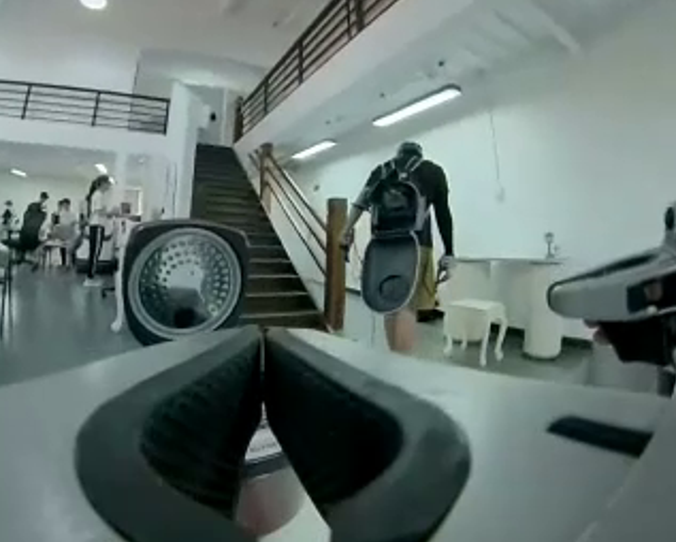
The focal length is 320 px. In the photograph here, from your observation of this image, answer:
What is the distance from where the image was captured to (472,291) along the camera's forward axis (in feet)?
10.14

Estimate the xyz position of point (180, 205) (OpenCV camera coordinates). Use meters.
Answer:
(-1.260, -0.484, 2.341)

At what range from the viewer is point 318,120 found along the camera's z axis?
3945mm

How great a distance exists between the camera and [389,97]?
347.6 centimetres

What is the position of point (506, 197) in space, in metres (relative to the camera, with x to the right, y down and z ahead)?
(1.622, -0.616, 2.985)

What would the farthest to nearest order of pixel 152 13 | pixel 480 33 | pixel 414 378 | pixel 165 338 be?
pixel 152 13 → pixel 480 33 → pixel 165 338 → pixel 414 378

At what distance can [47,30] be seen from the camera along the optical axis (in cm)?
307.8

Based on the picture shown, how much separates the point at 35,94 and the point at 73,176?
67.09 inches

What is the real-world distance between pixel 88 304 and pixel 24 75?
470.2 centimetres

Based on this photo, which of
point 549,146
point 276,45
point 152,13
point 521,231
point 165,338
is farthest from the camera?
point 276,45

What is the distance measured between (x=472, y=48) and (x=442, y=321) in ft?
8.95

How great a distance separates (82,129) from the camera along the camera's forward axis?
4029 mm

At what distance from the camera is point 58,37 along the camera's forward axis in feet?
10.66

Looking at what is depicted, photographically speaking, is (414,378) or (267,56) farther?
(267,56)

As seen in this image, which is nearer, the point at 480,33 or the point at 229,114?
the point at 480,33

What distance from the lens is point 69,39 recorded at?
11.090ft

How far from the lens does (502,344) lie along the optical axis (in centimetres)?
280.5

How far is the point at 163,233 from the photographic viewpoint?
21.34 inches

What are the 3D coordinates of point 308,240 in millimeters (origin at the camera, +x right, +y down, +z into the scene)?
(-333, -346, 3710)

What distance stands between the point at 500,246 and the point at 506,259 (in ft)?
1.04

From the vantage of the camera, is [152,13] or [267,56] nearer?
[152,13]

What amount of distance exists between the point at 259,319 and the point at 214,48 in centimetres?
533.2

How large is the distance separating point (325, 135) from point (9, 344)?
4579 mm
